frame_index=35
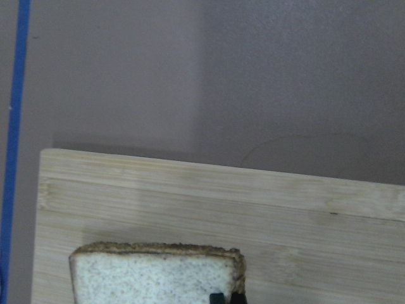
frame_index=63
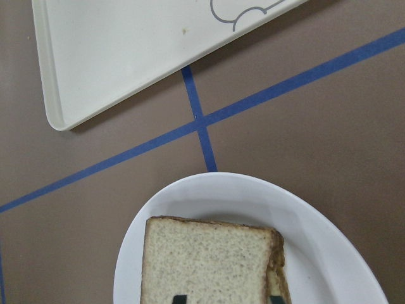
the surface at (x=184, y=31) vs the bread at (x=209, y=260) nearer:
the bread at (x=209, y=260)
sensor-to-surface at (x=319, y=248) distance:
19cm
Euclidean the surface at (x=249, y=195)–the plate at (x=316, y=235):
5cm
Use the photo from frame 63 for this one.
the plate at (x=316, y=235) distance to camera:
19cm
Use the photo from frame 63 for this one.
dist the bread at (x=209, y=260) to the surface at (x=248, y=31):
19cm
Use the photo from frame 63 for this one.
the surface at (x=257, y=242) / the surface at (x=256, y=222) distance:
3cm
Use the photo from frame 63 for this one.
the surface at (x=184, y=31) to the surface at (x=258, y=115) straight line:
12cm
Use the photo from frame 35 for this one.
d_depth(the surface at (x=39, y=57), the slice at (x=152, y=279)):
6cm
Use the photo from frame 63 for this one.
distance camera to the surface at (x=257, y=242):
19cm
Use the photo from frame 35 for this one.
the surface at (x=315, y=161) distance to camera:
19cm
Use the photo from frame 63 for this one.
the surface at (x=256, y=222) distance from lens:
22cm
